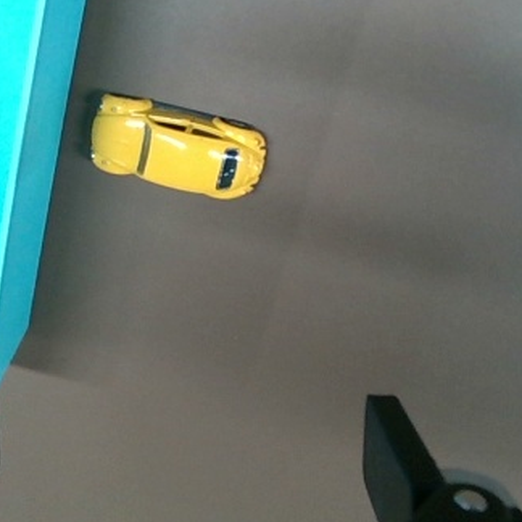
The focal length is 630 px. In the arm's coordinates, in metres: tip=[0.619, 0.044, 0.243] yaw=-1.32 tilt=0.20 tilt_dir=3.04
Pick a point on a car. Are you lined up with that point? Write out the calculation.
Car: pixel (178, 149)
Spot straight below the gripper: (228, 195)
Gap right in the picture: about -0.028 m
Gap up in the picture: about 0.031 m
Picture right, in the arm's axes = (cos(yaw), sin(yaw)) = (cos(-1.32), sin(-1.32)) = (0.248, -0.969)
Picture up, in the arm's axes = (-sin(yaw), cos(yaw)) = (0.969, 0.248)
Move = gap right * picture right + gap up * picture up = -0.028 * (0.248, -0.969) + 0.031 * (0.969, 0.248) = (0.023, 0.035) m
Target = tip + move = (0.619, 0.044) + (0.023, 0.035) = (0.642, 0.079) m
Distance to move = sqrt(0.023^2 + 0.035^2) = 0.042 m
Lined up (within 0.02 m)? 0.042 >= 0.02, so no
